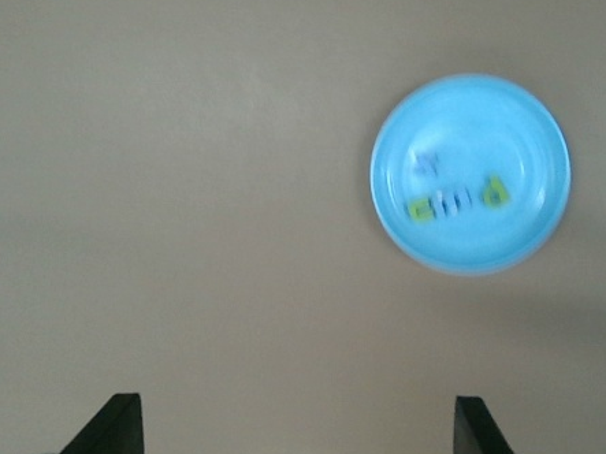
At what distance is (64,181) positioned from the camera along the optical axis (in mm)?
655

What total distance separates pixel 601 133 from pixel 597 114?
0.79 inches

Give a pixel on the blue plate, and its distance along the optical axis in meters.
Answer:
[471, 99], 0.537 meters

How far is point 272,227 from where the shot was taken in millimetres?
609

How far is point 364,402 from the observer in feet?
2.014

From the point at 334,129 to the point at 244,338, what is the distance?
266 mm

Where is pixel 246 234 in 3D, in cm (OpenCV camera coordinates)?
(-6.4, 0.9, 61.7)

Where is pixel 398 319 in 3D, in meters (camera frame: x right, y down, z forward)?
(0.108, 0.104, 0.593)

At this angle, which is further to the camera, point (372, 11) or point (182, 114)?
point (182, 114)

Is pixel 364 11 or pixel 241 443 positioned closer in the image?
pixel 364 11

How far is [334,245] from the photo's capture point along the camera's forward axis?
59.7cm

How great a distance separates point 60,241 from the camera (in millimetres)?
667

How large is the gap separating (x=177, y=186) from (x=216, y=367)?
221 mm

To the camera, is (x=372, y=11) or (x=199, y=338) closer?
(x=372, y=11)

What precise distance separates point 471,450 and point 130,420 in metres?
0.090

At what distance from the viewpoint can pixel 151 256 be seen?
645mm

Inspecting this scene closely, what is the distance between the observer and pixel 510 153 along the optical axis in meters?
0.542

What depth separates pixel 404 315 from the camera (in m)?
0.591
